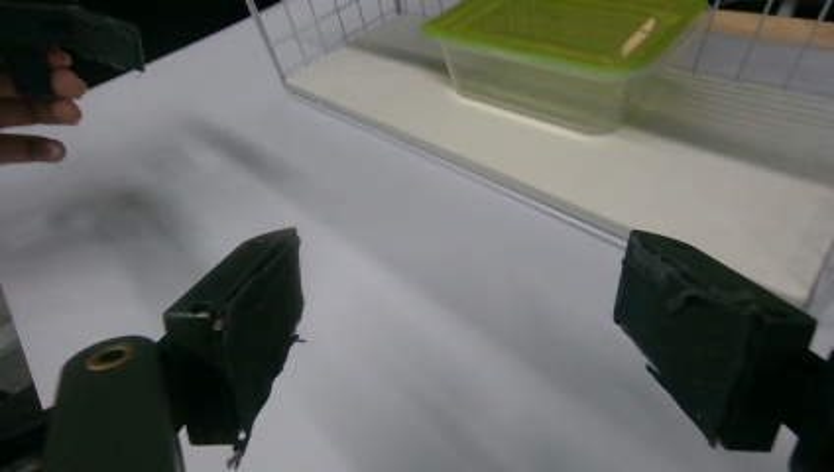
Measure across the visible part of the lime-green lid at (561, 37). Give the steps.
Actual size ≈ 14.7 cm
Edge pixels: (429, 37), (679, 37)
Apparent size = 679 − 429 = 250 px
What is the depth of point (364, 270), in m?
0.24
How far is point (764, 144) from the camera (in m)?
0.23
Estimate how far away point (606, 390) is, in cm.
17.1
